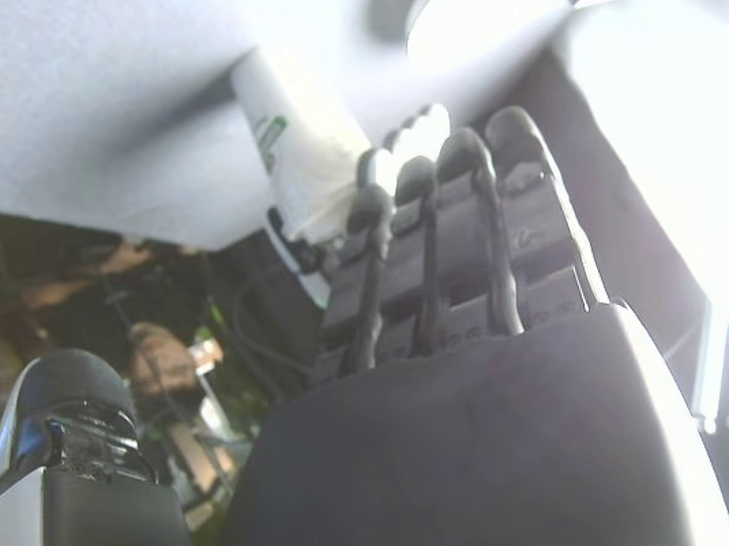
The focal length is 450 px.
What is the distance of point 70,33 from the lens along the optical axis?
243mm

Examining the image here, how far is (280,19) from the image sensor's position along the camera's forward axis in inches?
12.63

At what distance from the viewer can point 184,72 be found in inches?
12.78

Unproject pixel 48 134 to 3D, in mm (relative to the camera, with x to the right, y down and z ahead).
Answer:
(-212, -93, 312)

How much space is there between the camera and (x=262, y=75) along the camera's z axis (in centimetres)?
32.9

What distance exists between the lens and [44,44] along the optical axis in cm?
24.1

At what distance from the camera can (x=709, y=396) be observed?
0.609m

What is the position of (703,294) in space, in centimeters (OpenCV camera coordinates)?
(51.2, 3.3, 65.1)

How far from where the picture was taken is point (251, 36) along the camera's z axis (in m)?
0.321

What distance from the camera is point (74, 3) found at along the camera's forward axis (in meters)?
0.227

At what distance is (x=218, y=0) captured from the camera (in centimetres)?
27.5
